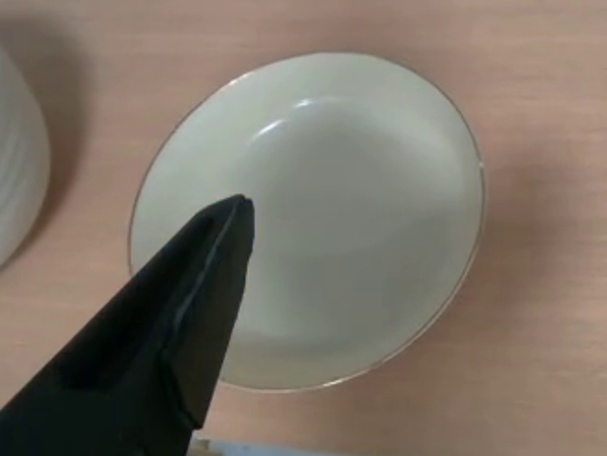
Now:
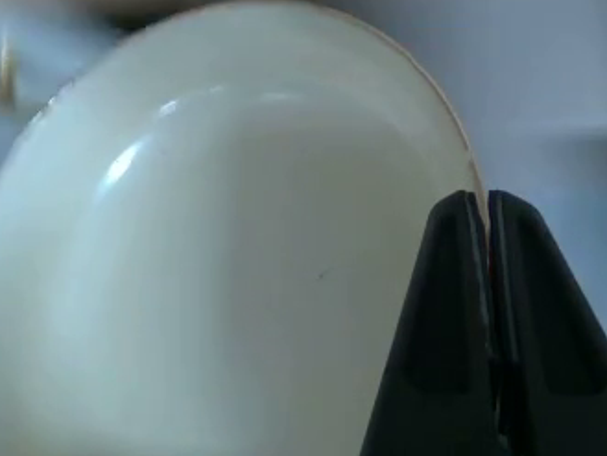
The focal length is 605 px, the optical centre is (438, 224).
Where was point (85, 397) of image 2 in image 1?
out of view
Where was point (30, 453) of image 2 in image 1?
out of view
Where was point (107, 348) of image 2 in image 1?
out of view
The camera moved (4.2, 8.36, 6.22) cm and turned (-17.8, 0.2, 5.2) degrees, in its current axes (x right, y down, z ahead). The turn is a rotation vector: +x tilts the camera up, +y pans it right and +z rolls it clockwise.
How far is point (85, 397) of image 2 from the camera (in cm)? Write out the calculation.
Match in image 1: out of view, so can't triangulate
Depth ≈ 16.3 cm
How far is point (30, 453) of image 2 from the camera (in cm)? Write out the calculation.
Match in image 1: out of view, so can't triangulate
Depth ≈ 15.3 cm
